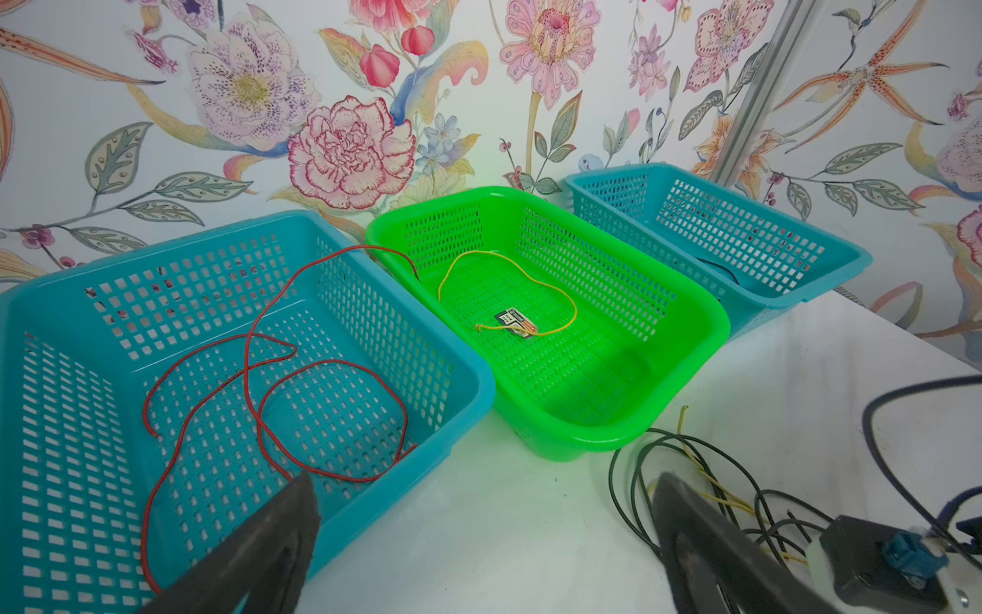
what's the side-to-side gap from the fingers to the perforated blue basket at (104, 323)
Round it. Tell me briefly.
It comes to 14 inches left.
Is the small printed tag at (509, 316) to the gripper's left or to its right? Tell me briefly.
That's right.
Is the green basket at (588, 382) right of the gripper or left of it? Tell me briefly.
Right, I think.
